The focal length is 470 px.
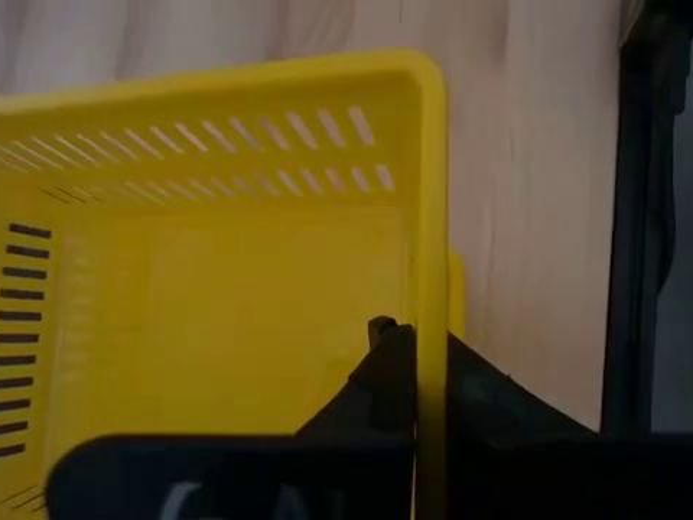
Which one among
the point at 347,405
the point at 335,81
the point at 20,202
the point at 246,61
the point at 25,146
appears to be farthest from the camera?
the point at 246,61

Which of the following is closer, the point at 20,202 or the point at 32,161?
the point at 32,161

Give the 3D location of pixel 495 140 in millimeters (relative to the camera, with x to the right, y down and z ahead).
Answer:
(82, -65, 251)

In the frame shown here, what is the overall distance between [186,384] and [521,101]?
220 mm

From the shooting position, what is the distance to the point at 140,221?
0.726 ft

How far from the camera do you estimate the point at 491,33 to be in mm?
259

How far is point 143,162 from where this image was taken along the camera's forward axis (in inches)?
6.29

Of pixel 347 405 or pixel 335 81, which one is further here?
pixel 335 81

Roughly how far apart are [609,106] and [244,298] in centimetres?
20.6

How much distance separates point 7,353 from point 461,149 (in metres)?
0.237

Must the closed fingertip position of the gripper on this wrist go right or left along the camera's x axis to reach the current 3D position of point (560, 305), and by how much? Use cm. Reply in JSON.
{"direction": "right", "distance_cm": 9.2}

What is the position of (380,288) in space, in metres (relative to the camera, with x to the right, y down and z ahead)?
(0.014, 0.011, 0.184)

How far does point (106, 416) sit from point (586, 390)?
0.747ft

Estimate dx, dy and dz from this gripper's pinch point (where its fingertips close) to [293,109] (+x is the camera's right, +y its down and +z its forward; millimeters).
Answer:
(-30, -57, 7)

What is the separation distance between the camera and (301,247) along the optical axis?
196 mm

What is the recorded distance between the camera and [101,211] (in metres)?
0.222

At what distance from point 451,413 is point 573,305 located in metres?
0.186

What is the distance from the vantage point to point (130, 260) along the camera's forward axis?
0.726 feet

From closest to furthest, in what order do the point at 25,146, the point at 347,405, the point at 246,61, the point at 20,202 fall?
the point at 347,405, the point at 25,146, the point at 20,202, the point at 246,61

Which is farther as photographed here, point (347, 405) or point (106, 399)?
point (106, 399)

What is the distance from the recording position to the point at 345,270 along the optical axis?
0.189m

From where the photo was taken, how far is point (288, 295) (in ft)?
0.641

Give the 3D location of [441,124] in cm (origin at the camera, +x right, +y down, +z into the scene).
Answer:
(1.8, -2.6, 8.9)

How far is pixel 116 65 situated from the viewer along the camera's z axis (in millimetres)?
353

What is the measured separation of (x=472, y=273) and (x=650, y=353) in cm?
9.5

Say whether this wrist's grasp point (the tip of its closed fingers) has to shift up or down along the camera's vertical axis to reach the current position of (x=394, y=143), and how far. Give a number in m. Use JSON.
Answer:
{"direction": "up", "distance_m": 0.052}

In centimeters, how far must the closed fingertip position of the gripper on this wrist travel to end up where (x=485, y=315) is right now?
14.7
